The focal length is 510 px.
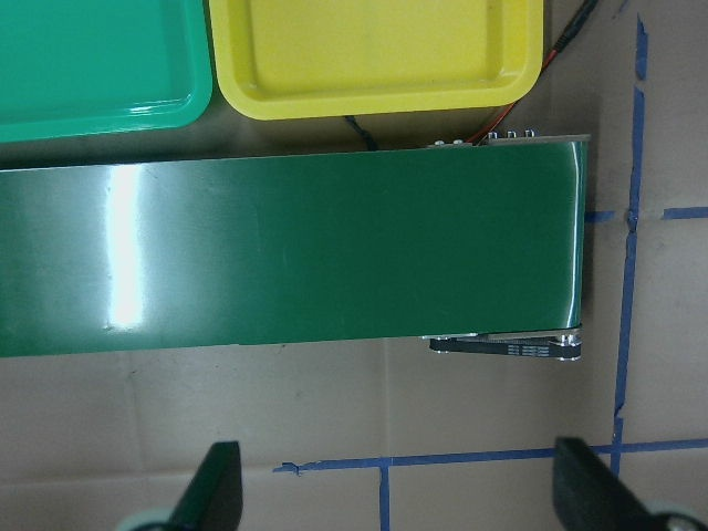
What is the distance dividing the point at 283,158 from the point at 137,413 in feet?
0.994

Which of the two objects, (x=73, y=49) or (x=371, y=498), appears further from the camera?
(x=371, y=498)

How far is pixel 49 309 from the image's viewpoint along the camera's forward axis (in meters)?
0.404

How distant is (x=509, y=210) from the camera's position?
397 millimetres

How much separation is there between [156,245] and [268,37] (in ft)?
0.648

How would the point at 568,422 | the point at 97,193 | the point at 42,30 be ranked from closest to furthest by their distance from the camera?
1. the point at 97,193
2. the point at 42,30
3. the point at 568,422

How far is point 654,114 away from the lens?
1.503ft

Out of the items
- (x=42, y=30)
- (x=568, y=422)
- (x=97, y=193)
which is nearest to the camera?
(x=97, y=193)

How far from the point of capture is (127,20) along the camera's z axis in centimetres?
42.5

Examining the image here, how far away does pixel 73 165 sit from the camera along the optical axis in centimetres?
45.1

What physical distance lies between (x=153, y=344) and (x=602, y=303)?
0.410m

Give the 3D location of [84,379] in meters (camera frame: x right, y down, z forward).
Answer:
(-0.267, 0.114, 0.494)

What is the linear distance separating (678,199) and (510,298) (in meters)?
0.206

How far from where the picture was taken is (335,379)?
503 millimetres

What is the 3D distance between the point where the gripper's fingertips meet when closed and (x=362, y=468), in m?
0.395

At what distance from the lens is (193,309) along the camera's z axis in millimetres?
408

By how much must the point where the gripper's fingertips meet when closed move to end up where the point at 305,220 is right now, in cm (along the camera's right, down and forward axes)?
(-5.3, -9.2, 23.6)

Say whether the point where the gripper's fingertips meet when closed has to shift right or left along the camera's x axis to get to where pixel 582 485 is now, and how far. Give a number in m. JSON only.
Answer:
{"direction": "right", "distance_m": 0.044}

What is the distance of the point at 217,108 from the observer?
0.444m

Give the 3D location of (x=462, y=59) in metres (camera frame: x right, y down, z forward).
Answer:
(0.088, -0.175, 0.441)

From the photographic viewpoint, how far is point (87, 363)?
0.490m

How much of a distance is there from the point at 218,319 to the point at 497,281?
0.225 m

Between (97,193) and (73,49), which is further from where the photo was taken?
(73,49)

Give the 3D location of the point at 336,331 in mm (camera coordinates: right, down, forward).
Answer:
(-19, 56, 415)

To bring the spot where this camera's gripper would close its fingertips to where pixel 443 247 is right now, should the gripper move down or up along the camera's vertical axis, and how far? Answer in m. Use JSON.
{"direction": "up", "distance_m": 0.072}

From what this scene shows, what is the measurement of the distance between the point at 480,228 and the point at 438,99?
0.376 ft
